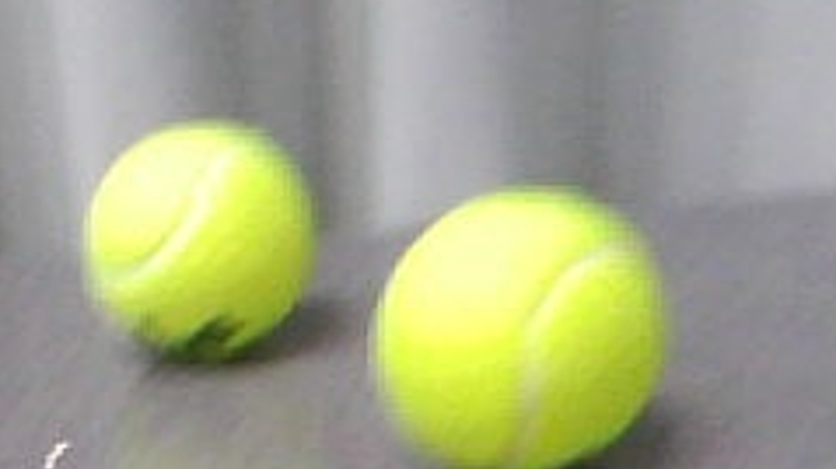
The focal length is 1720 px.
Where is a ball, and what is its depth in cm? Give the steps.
Location: (197, 218)
Endpoints: (199, 124), (199, 358)
Size in the image = 358 − 124 = 234 px
Physical size ≈ 6.9 cm
Distance = focal length × physical size ÷ size in the image = 1720 × 6.9 ÷ 234 = 50.7 cm
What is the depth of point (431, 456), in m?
0.439
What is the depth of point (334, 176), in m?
0.654
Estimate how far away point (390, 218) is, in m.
0.649
